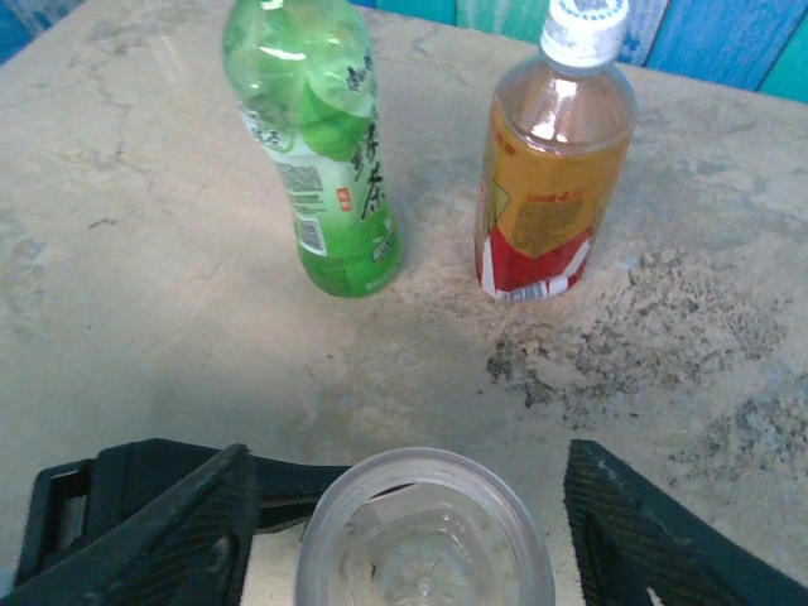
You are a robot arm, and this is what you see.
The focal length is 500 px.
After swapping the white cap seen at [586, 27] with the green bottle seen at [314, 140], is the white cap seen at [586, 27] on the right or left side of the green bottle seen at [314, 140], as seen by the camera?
left

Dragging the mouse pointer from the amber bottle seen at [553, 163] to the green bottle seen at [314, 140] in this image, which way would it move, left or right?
left

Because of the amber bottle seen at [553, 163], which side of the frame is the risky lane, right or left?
right

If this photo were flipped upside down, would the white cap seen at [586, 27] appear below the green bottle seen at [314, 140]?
yes

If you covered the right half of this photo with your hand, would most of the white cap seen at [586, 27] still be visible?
no

